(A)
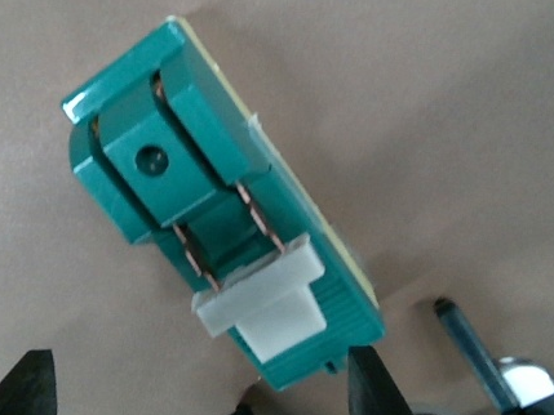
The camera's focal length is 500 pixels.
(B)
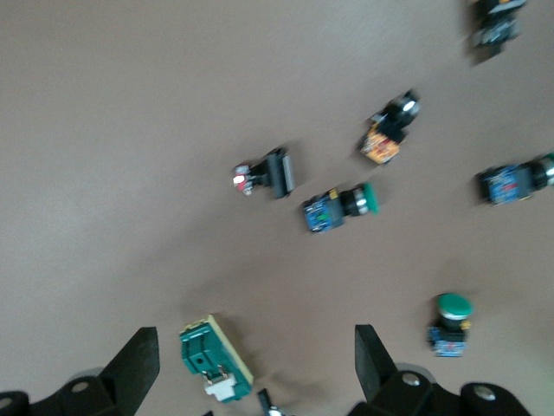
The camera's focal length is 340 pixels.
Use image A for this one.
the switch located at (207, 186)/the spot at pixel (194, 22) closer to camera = switch located at (207, 186)
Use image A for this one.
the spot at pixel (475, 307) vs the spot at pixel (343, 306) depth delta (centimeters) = 3.4
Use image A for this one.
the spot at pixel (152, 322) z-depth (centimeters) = 19.5
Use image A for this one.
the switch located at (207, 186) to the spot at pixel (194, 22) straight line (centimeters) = 6.3
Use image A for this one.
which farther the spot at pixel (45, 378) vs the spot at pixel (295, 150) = spot at pixel (295, 150)
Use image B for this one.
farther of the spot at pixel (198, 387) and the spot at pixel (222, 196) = spot at pixel (198, 387)
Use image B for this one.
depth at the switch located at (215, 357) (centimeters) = 41.0
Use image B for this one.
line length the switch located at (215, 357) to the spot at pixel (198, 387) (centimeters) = 11.2
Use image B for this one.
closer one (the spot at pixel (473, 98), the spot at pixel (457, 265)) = spot at pixel (473, 98)
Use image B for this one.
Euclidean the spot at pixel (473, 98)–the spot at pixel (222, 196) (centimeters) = 29.4
